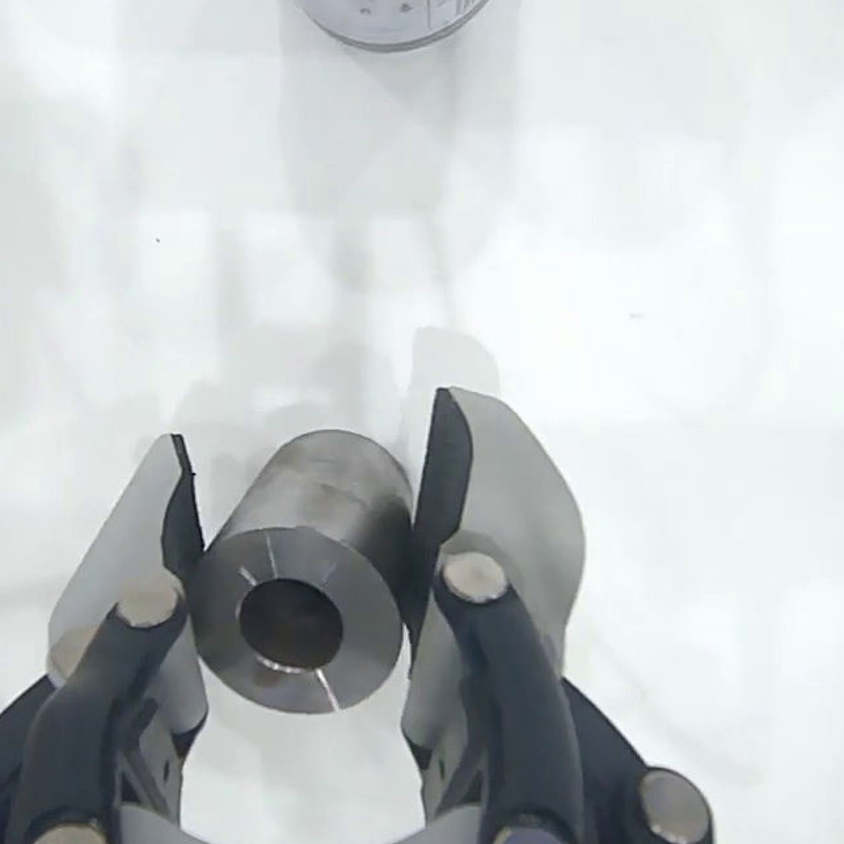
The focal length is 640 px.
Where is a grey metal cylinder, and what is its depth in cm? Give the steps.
Pixel: (299, 583)
Edges: (203, 558), (402, 581)
Apparent span = sqrt((402 - 203)^2 + (581 - 558)^2) = 200 px
Real span: about 3.2 cm
Distance from the camera = focal length * real span / apparent span = 640 * 3.2 / 200 = 10.2 cm
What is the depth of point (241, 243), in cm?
14.0
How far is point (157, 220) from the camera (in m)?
0.141
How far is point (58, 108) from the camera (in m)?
0.136
